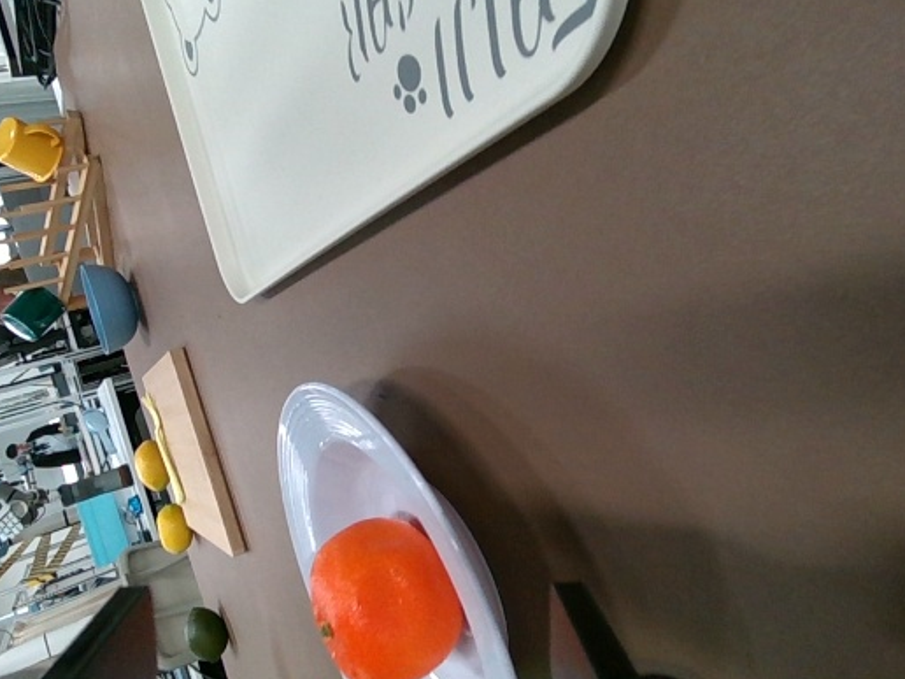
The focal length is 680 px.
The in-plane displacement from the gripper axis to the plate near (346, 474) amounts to 15 mm to the left and 29 mm down.
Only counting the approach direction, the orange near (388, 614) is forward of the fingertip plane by 113 mm.
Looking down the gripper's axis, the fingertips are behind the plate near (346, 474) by 187 mm.
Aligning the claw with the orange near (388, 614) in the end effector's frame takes 7 mm to the right and 66 mm down.
